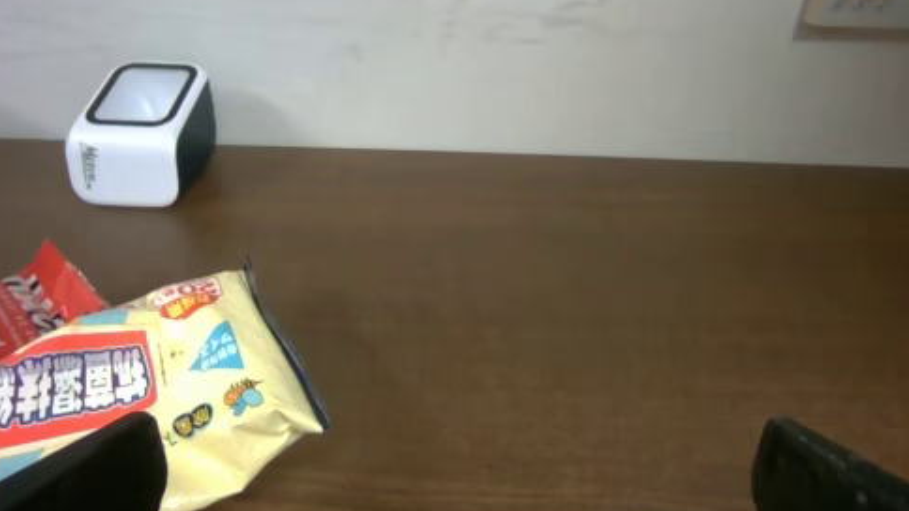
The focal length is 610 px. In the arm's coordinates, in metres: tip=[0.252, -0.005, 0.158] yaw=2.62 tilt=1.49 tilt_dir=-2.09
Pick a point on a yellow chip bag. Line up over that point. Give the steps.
Yellow chip bag: at (181, 356)
Spot straight below the gripper: below the picture
Offset right in the picture: about -0.130 m
Offset up in the picture: about 0.155 m
Picture right, in the arm's axes = (cos(yaw), sin(yaw)) = (cos(2.62), sin(2.62)) = (-0.867, 0.498)
Picture up, in the arm's axes = (-sin(yaw), cos(yaw)) = (-0.498, -0.867)
Move = offset right * picture right + offset up * picture up = -0.130 * (-0.867, 0.498) + 0.155 * (-0.498, -0.867) = (0.036, -0.199) m
New position = tip + move = (0.252, -0.005) + (0.036, -0.199) = (0.288, -0.204) m
Distance to move = sqrt(0.036^2 + (-0.199)^2) = 0.202 m
Lined up already (within 0.02 m)? 0.202 >= 0.02, so no
